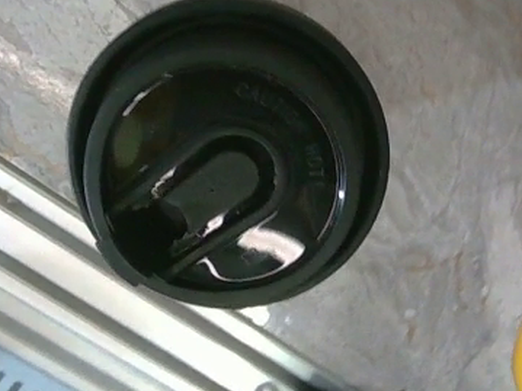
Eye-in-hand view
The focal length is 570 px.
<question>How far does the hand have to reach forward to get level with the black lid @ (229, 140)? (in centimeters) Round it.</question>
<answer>It's 6 centimeters.</answer>
